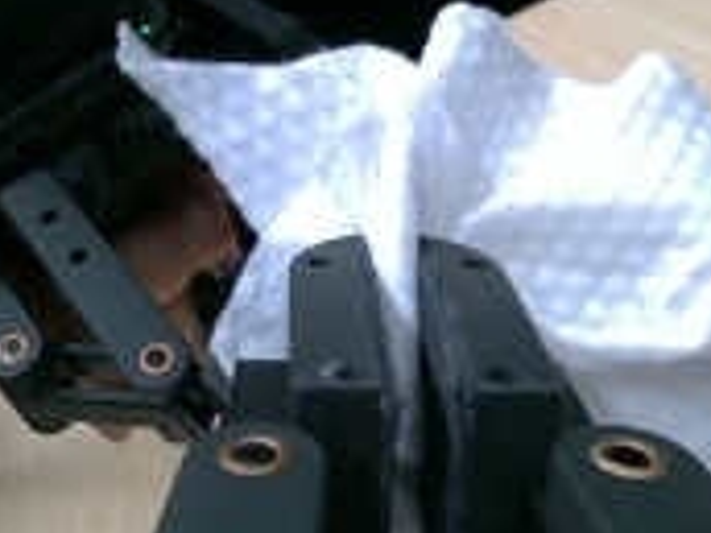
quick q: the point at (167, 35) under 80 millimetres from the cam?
no
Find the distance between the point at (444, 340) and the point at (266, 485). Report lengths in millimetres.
25 millimetres
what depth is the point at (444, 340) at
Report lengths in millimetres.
82 millimetres
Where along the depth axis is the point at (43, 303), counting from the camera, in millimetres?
156 millimetres
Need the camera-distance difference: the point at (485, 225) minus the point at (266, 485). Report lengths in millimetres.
52 millimetres
